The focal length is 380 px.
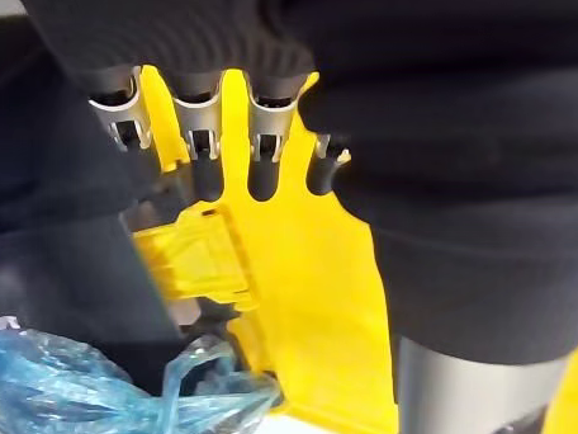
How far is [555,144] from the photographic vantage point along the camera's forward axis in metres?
0.07

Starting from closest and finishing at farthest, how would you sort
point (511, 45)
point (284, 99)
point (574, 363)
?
1. point (511, 45)
2. point (284, 99)
3. point (574, 363)

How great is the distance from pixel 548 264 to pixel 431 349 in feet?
0.10

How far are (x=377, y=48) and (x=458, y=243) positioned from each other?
37mm

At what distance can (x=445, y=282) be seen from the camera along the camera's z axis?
78 millimetres

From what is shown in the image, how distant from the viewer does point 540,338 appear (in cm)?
8.2

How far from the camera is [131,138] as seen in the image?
0.473ft

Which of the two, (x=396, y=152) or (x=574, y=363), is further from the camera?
(x=574, y=363)

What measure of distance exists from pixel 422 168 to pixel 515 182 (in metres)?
0.02

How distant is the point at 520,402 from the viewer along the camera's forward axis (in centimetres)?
8.9

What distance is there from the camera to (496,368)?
0.271ft

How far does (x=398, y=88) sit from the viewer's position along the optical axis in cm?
7.2

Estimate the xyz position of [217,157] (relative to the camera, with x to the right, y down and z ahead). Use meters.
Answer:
(-0.031, -0.025, 0.166)

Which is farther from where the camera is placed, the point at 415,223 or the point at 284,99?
the point at 284,99

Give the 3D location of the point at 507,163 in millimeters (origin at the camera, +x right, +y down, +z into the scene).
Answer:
(38, -9, 70)

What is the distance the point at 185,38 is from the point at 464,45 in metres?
0.05

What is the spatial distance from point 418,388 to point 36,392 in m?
0.26

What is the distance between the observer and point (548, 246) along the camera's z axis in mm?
71

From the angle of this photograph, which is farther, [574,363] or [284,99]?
[574,363]

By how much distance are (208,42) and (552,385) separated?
10.9 cm

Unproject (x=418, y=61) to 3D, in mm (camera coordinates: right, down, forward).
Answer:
(22, -26, 69)

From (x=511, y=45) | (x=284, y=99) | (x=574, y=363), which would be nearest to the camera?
(x=511, y=45)

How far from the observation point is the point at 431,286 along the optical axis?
8.0 cm
